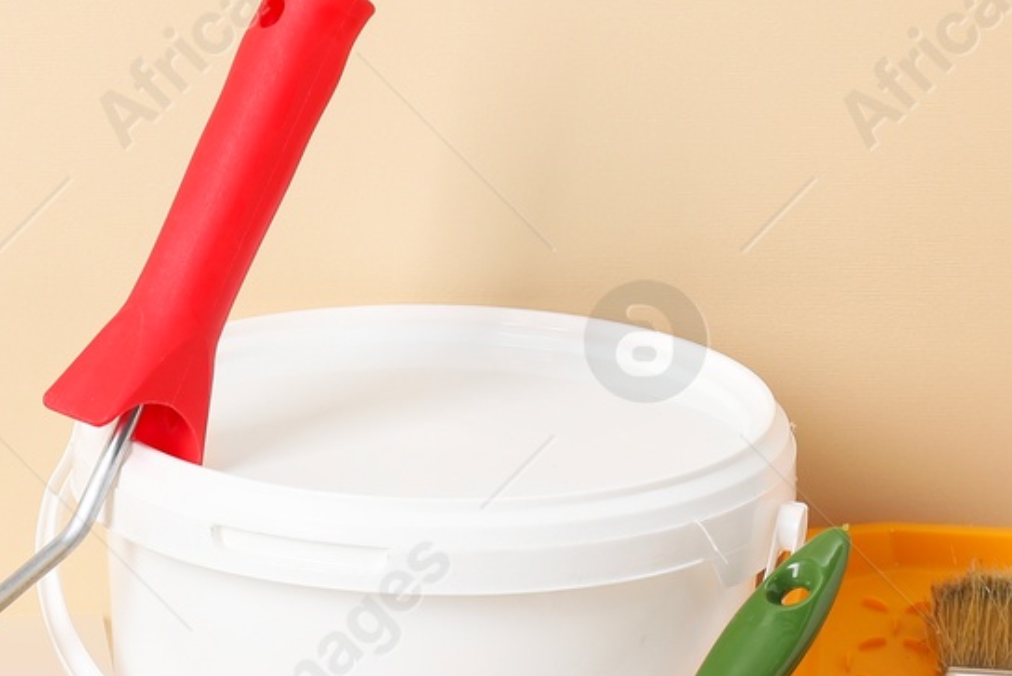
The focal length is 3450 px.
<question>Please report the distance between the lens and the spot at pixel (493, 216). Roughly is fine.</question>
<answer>102 cm</answer>
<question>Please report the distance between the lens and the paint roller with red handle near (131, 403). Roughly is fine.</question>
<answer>90 cm</answer>
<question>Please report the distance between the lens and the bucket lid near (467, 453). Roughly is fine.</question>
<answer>93 cm</answer>
